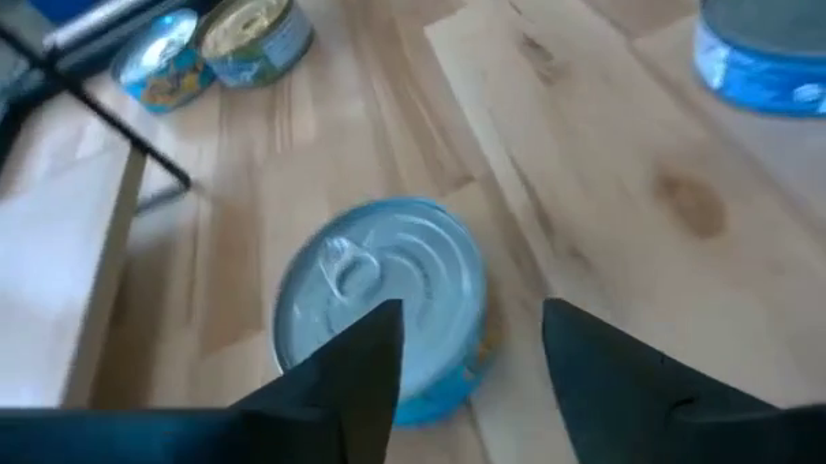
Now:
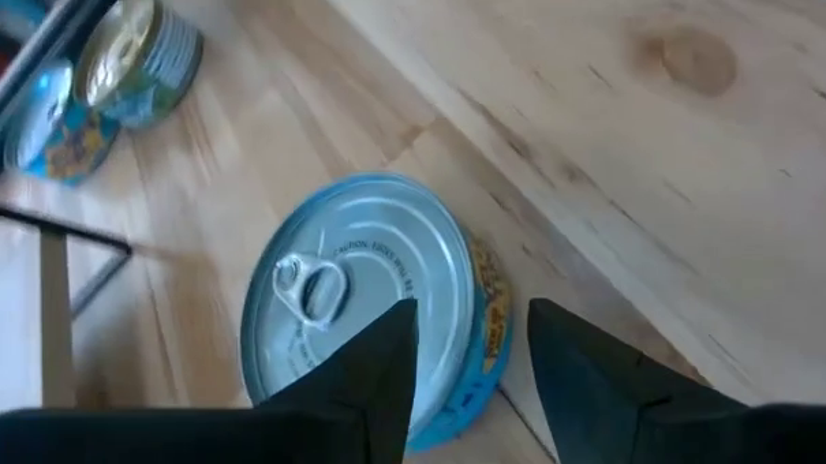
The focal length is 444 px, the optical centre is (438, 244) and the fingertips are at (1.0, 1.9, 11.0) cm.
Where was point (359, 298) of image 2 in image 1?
[387, 291]
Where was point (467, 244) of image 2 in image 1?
[485, 278]
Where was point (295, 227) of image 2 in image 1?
[352, 221]
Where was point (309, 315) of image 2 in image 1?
[341, 291]
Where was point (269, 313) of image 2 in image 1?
[308, 279]
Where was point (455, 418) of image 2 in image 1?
[426, 405]
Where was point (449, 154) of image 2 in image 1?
[488, 207]
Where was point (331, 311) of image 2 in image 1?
[359, 294]
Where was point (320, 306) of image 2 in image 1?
[352, 287]
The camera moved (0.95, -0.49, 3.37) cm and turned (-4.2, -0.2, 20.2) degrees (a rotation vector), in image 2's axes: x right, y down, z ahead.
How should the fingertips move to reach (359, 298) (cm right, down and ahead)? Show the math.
Same point in image 1: (387, 291)
Lens distortion: small
With the camera's turn undone = (387, 291) rotated by (4.2, 0.2, -20.2) degrees = (402, 273)
Parallax in x = 402 - 359 = 43 px
Pixels from centre = 402 - 438 = -36 px
Depth = (focal length * move right - pixels from centre * move ahead) / parallax = (444 * 0.95 - (-36) * 3.37) / 43 = (421.8 - (-121.32)) / 43 = 543.12 / 43 = 12.6 cm
Right of the camera = (x - centre x) * depth / focal length = (359 - 438) * 12.6 / 444 = -2.2 cm
Down from the camera = (y - centre y) * depth / focal length = (298 - 244) * 12.6 / 444 = 1.5 cm
Offset = (right, down, depth) - fingertips = (-2.2, 1.5, 12.6) - (1.0, 1.9, 11.0) = (-3.2, -0.4, 1.6) cm
Between the fingers? no
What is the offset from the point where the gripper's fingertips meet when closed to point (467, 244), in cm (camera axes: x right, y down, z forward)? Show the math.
Same point in image 1: (485, 278)
Lens distortion: small
With the camera's turn undone = (485, 278) rotated by (4.2, 0.2, -20.2) degrees = (490, 228)
Parallax in x = 490 - 467 = 23 px
Pixels from centre = 490 - 438 = 52 px
Depth = (focal length * move right - pixels from centre * move ahead) / parallax = (444 * 0.95 - 52 * 3.37) / 23 = (421.8 - 175.24) / 23 = 246.56 / 23 = 10.7 cm
Right of the camera = (x - centre x) * depth / focal length = (467 - 438) * 10.7 / 444 = 0.7 cm
Down from the camera = (y - centre y) * depth / focal length = (244 - 244) * 10.7 / 444 = 0.0 cm
Offset = (right, down, depth) - fingertips = (0.7, 0.0, 10.7) - (1.0, 1.9, 11.0) = (-0.3, -1.9, -0.3) cm
Between the fingers? no
